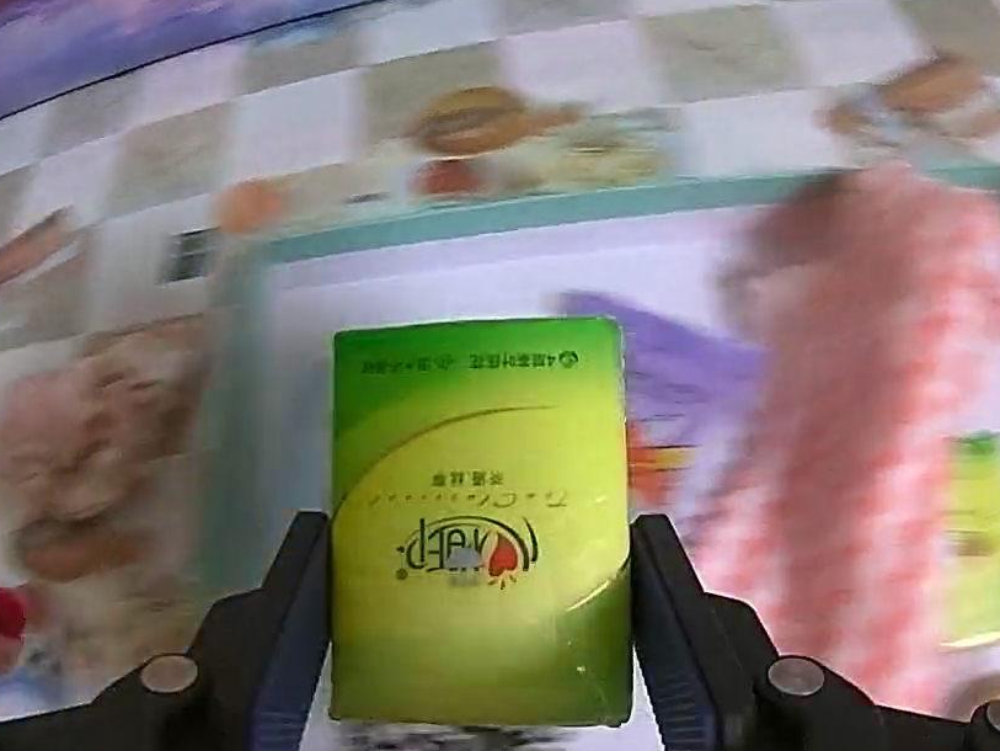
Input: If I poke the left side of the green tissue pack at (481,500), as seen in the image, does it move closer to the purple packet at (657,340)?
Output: Yes
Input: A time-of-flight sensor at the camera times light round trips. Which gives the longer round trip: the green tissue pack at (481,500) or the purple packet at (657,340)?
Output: The purple packet
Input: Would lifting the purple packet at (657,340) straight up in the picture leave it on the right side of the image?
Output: Yes
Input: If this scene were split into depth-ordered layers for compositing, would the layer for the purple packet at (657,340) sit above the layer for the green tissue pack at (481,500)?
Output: No
